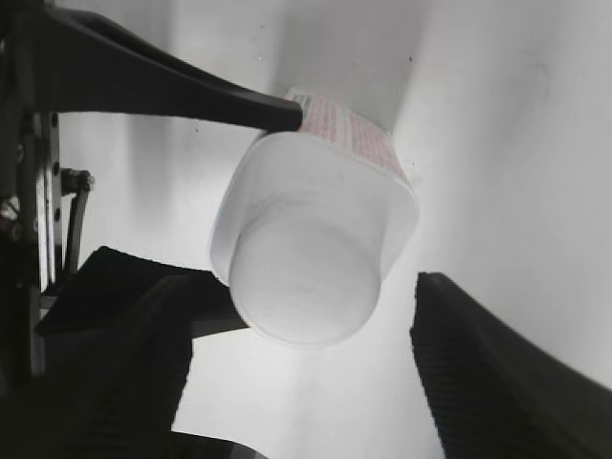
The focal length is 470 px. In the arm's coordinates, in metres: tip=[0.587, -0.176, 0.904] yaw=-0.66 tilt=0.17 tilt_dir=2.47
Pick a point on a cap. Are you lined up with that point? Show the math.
Cap: at (306, 273)
Going straight down, the gripper lands at: (303, 310)
Error right in the picture ≈ 0.001 m
Error up in the picture ≈ 0.011 m
Picture right, in the arm's axes = (cos(yaw), sin(yaw)) = (cos(-0.66), sin(-0.66)) = (0.790, -0.613)
Picture up, in the arm's axes = (-sin(yaw), cos(yaw)) = (0.613, 0.790)
Move = error right × picture right + error up × picture up = 0.001 × (0.790, -0.613) + 0.011 × (0.613, 0.790) = (0.008, 0.008) m
Goal = tip + move = (0.587, -0.176) + (0.008, 0.008) = (0.595, -0.168) m
Distance to move = √(0.008² + 0.008²) = 0.011 m
Lined up (within 0.02 m)? 0.011 < 0.02, so yes
